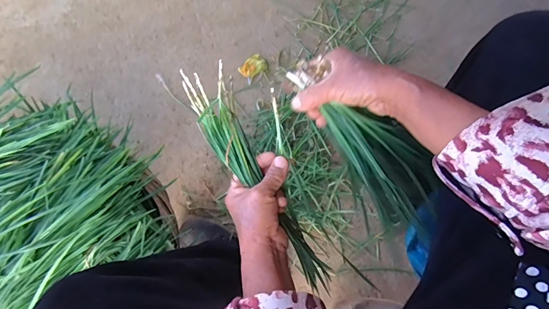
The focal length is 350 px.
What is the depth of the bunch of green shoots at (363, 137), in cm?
41.8
